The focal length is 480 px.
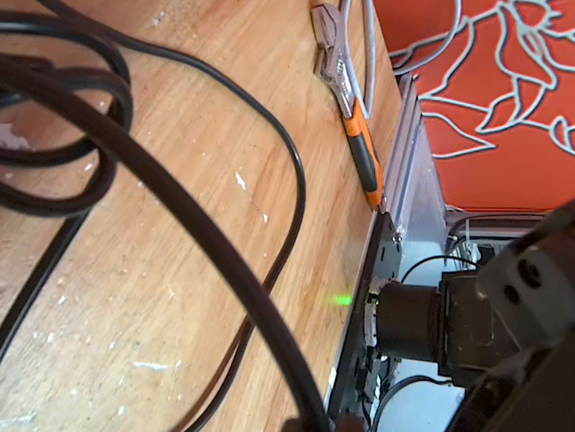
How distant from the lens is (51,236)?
0.604 feet

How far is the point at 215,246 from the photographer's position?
8.5cm

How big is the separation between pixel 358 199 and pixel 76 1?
0.302 metres

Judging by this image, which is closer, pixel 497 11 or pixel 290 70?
pixel 290 70

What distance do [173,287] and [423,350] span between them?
274 mm

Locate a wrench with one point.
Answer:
(340, 60)

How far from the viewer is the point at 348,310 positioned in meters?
0.421

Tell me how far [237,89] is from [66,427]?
0.168 m

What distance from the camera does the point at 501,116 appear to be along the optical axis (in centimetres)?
62.2

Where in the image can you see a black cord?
[145,170]

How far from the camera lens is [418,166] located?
0.624 metres

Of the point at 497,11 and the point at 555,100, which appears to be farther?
the point at 555,100

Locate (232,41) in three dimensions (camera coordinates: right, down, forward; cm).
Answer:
(-3.1, -9.6, 27.6)

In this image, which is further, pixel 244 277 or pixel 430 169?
pixel 430 169

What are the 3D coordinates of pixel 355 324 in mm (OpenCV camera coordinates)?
(61, 86, 425)

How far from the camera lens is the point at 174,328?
240 mm

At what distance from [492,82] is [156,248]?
1.691ft

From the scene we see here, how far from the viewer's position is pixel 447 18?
0.544m

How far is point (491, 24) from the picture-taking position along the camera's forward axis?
1.744ft
